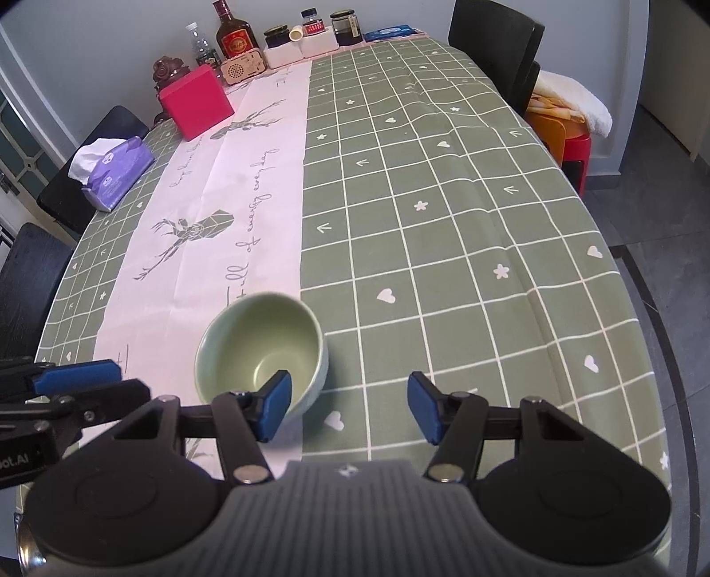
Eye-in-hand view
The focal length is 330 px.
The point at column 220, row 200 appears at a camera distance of 42 cm.
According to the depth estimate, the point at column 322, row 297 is 29 cm from the camera.
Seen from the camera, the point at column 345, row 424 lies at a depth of 23 cm.
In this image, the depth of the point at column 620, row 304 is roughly 21 cm.
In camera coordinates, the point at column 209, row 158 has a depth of 50 cm.
